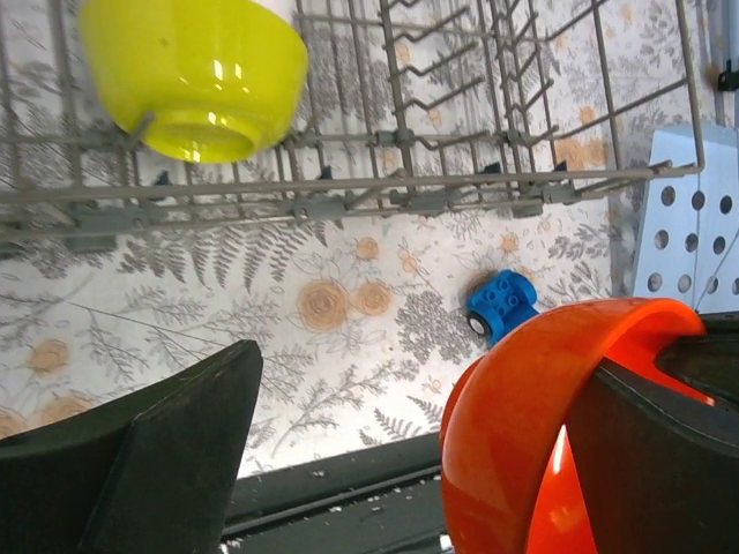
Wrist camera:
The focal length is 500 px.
The yellow-green bowl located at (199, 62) — how far ahead of the fingertips along the approach axis? A rough figure will do.
14 cm
Left or right of the gripper: the yellow-green bowl?
left
